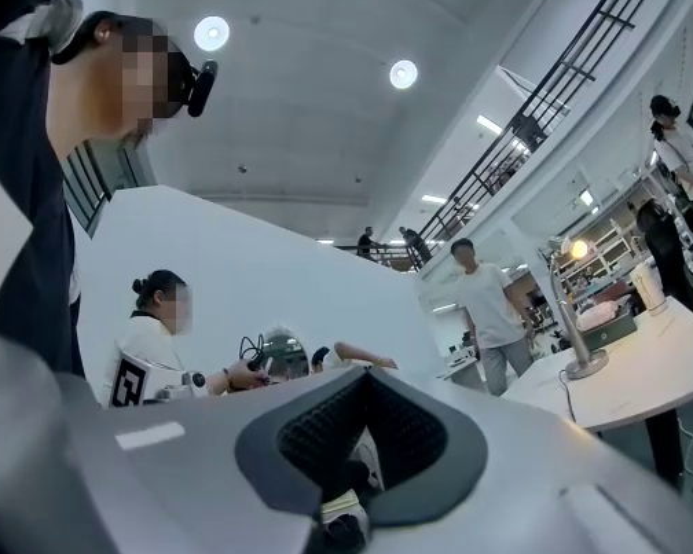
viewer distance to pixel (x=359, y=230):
25.3 ft
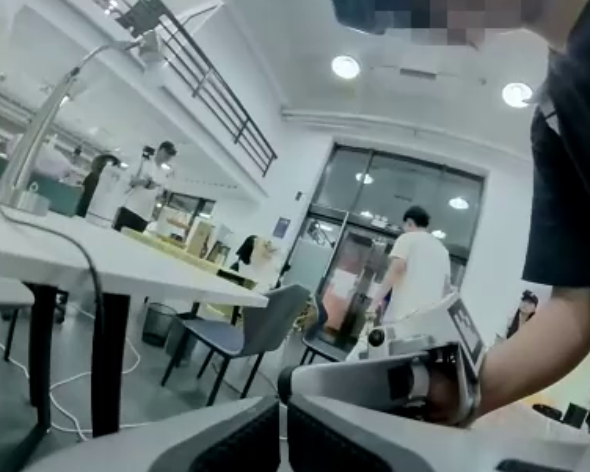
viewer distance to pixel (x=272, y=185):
18.3 ft
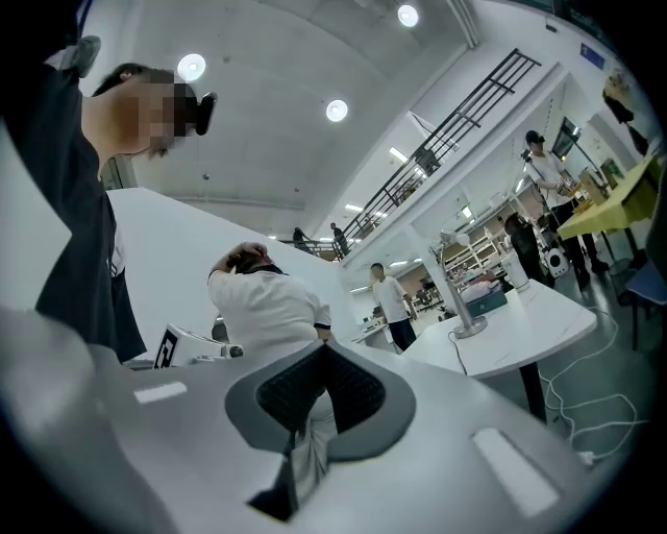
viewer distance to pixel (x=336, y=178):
17.0 ft
